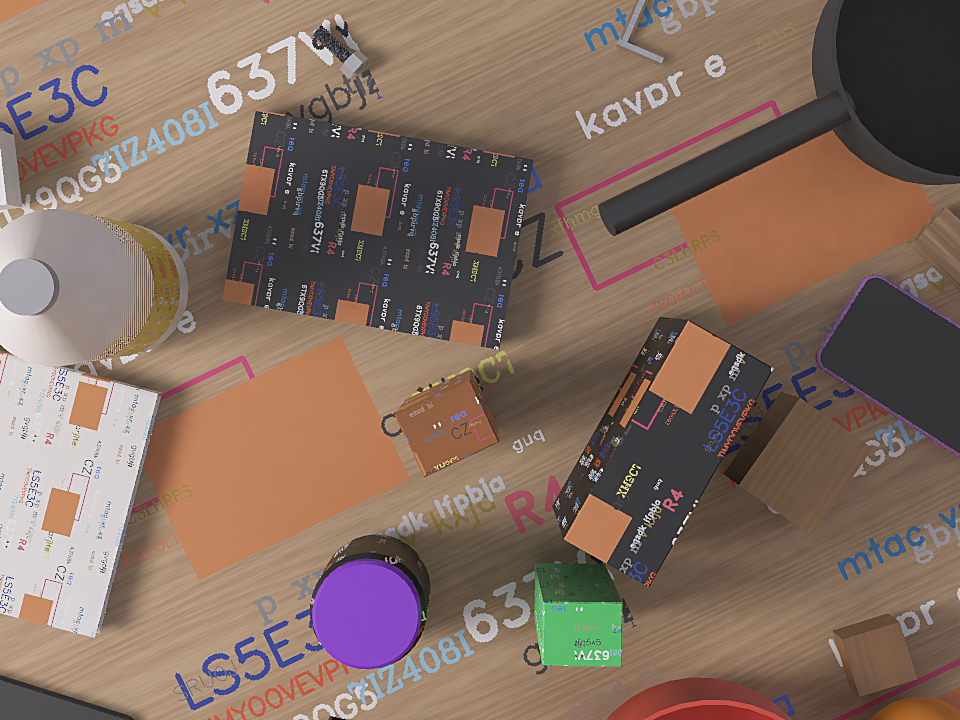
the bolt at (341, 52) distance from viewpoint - 4.7 ft
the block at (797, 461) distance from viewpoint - 4.5 ft
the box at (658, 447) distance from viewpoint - 4.1 ft
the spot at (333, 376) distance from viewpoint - 4.8 ft
